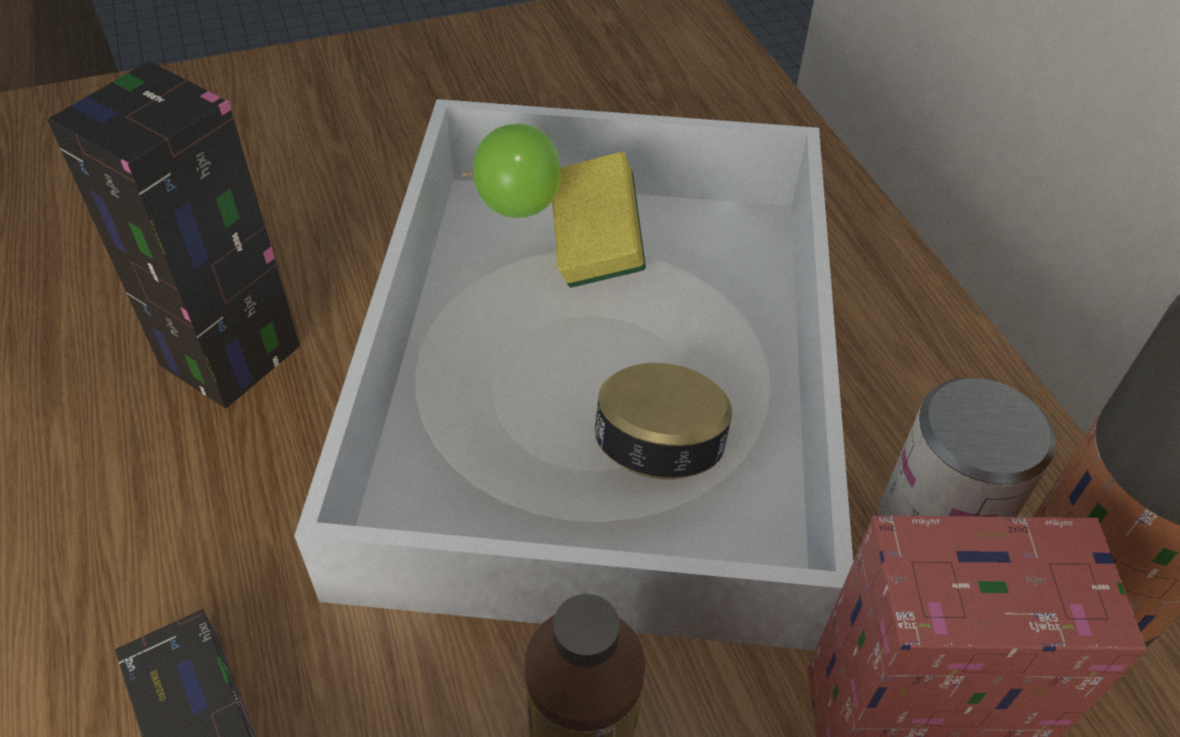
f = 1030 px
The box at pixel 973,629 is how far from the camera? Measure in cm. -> 42.9
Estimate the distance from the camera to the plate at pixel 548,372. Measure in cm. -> 72.3
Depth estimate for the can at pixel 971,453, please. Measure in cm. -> 55.7
